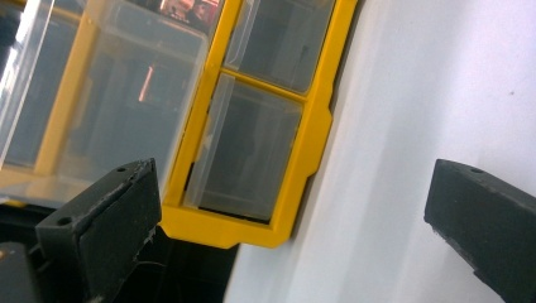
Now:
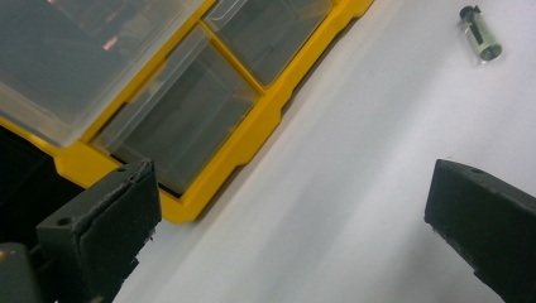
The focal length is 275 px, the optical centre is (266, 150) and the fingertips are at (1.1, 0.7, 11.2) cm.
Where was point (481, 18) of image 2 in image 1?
out of view
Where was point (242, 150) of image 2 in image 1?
[306, 160]
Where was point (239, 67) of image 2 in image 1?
[275, 89]
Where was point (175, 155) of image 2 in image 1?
[257, 185]
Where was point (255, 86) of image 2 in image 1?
[296, 98]
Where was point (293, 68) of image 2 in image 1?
[325, 63]
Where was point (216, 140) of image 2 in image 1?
[281, 160]
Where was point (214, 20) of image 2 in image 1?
[232, 62]
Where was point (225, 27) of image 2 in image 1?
[243, 62]
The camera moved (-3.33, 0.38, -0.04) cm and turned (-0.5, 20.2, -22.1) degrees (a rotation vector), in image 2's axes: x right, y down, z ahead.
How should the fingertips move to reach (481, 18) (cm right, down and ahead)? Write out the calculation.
Same point in image 1: out of view, so can't triangulate
Estimated depth ≈ 16.7 cm
Right of the camera ≈ 13.2 cm
Down from the camera ≈ -8.2 cm
Offset = (right, down, depth) - fingertips = (13.2, -8.2, 16.7) - (1.1, 0.7, 11.2) = (12.1, -8.9, 5.5) cm
Between the fingers? no
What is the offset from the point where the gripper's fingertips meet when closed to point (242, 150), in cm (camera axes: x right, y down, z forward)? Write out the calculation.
Same point in image 1: (306, 160)
Lens distortion: small
With the camera's turn undone = (306, 160) rotated by (0.5, -20.2, 22.1) degrees = (204, 153)
Shift in x = 204 - 242 = -38 px
Pixels from centre = 204 - 266 = -62 px
Depth = (focal length * move right - pixels from centre * move ahead) / shift = (275 * (-3.33) - (-62) * (-0.04)) / (-38) = (-915.75 - 2.48) / (-38) = -918.23 / (-38) = 24.2 cm
Right of the camera = (x - centre x) * depth / focal length = (242 - 266) * 24.2 / 275 = -2.1 cm
Down from the camera = (y - centre y) * depth / focal length = (150 - 150) * 24.2 / 275 = 0.0 cm
Offset = (right, down, depth) - fingertips = (-2.1, 0.0, 24.2) - (1.1, 0.7, 11.2) = (-3.2, -0.7, 13.0) cm
Between the fingers? no
